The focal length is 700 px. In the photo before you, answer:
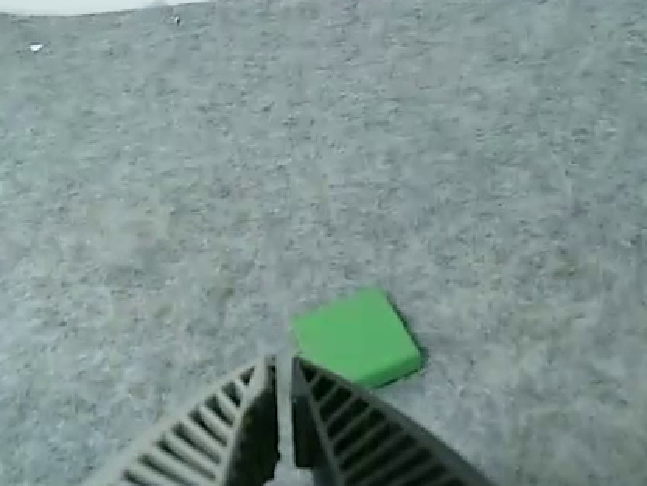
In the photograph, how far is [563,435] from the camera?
0.21 m

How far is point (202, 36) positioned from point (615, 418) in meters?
0.32

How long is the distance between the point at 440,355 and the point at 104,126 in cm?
23.2

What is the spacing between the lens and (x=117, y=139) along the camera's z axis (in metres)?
0.37

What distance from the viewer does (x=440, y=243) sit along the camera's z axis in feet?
0.89

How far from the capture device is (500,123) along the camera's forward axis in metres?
0.31

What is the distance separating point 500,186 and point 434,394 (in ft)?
0.32

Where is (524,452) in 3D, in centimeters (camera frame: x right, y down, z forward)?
(6.0, 6.3, 20.8)

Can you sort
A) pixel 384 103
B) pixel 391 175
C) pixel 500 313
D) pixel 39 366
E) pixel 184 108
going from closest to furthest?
pixel 500 313
pixel 39 366
pixel 391 175
pixel 384 103
pixel 184 108

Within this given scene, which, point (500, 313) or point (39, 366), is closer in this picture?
point (500, 313)

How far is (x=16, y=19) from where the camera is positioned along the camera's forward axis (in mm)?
491

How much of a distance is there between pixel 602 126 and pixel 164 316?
19.7cm

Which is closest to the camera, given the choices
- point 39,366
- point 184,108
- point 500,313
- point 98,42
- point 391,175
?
point 500,313

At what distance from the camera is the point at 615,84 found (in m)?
0.31

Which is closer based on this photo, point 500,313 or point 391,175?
point 500,313

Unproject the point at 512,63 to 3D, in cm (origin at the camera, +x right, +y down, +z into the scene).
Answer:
(9.1, -8.6, 33.6)

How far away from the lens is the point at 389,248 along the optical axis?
275 millimetres

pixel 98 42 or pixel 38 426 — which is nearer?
pixel 38 426

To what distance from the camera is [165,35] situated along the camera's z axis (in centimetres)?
42.9

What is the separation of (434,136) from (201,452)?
0.24 meters

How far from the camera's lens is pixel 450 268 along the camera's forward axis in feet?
0.86

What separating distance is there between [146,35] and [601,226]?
29.9 centimetres

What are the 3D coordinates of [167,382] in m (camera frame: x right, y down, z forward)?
(-0.056, 0.050, 0.254)
